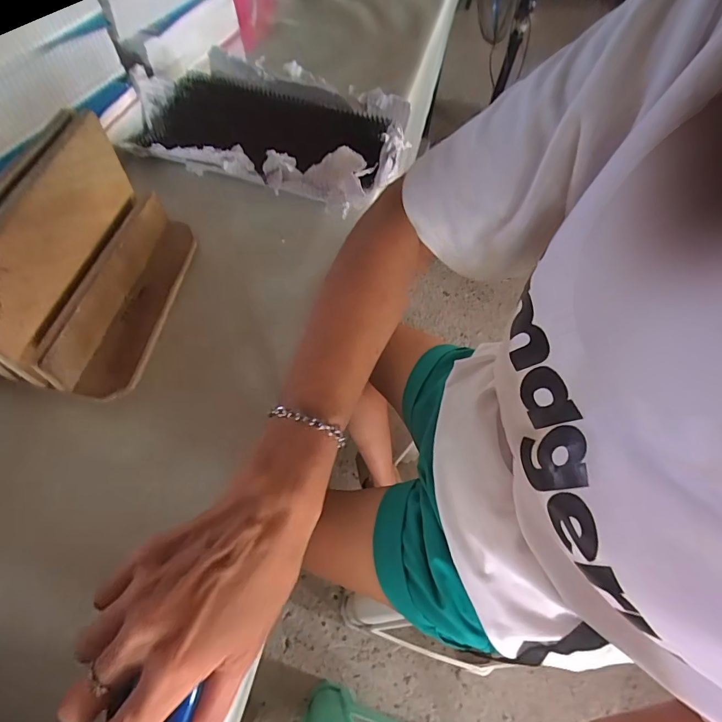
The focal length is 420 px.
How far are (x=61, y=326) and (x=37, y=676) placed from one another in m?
0.220

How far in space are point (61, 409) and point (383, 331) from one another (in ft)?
0.840

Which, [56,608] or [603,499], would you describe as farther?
[56,608]

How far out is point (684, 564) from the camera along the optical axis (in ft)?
0.618

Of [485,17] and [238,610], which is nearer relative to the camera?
[238,610]

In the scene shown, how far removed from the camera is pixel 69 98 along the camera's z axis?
416 mm

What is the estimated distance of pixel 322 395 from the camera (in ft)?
0.843

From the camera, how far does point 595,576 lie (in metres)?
0.230

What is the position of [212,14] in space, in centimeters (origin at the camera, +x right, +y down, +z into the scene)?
(-20.6, -48.3, 58.0)

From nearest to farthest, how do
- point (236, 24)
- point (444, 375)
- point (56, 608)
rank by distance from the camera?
1. point (56, 608)
2. point (444, 375)
3. point (236, 24)

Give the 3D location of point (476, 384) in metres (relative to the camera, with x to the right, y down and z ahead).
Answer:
(0.117, 0.024, 0.422)

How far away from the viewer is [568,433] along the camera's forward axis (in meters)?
0.257

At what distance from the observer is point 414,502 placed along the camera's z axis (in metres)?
0.473

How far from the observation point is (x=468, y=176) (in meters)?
0.263

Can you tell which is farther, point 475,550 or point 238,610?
point 475,550

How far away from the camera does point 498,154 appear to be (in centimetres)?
24.9

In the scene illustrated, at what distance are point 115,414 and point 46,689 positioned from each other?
0.171 meters

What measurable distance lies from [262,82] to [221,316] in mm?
325

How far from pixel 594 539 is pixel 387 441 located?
0.609 meters

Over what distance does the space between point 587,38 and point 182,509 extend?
0.372 meters

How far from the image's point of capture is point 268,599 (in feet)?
0.720

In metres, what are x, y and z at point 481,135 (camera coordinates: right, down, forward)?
(0.074, -0.140, 0.258)

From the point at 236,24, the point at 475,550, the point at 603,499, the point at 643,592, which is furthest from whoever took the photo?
the point at 236,24
